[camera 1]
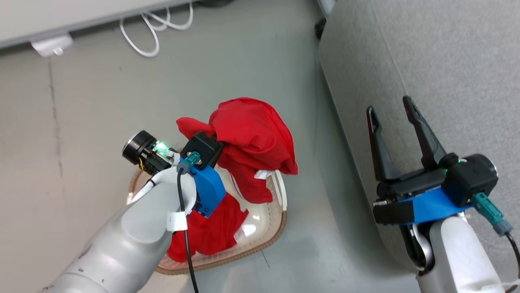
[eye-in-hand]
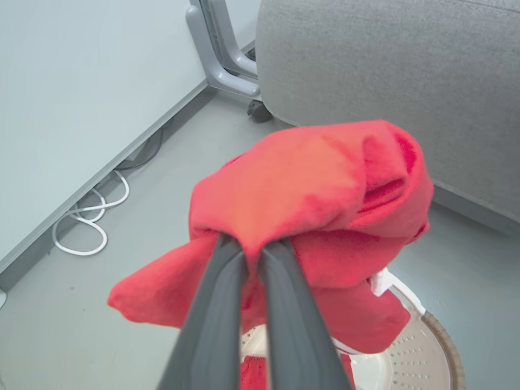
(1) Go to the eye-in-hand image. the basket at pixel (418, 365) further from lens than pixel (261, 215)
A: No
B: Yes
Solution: B
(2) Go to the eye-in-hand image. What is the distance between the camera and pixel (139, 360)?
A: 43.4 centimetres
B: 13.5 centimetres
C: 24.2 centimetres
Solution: A
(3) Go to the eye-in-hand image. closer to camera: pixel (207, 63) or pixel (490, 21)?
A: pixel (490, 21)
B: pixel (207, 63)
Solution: A
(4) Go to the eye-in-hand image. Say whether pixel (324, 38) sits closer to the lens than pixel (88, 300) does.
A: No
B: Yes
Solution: B
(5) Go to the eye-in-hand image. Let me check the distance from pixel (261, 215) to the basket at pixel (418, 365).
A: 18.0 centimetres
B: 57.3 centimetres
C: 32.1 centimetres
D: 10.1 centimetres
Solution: C
